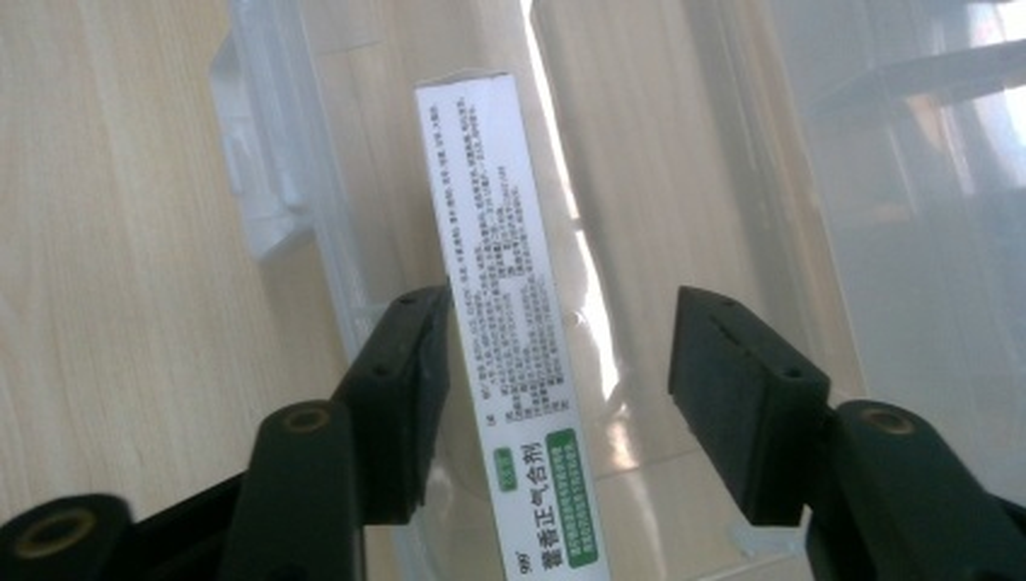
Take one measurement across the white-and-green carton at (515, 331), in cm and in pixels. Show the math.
Actual span ≈ 2.7 cm
Opposite edges: (459, 342), (559, 323)
Apparent span = √((559 - 459)² + (342 - 323)²) = 102 px
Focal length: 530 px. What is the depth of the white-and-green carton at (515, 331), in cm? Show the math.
Distance from the camera = focal length × actual span / apparent span = 530 × 2.7 / 102 = 14.0 cm
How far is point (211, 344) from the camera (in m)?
0.230
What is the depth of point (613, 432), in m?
0.247
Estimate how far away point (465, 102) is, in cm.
14.0
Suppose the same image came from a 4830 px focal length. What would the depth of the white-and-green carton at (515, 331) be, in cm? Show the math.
Distance from the camera = focal length × actual span / apparent span = 4830 × 2.7 / 102 = 127.9 cm
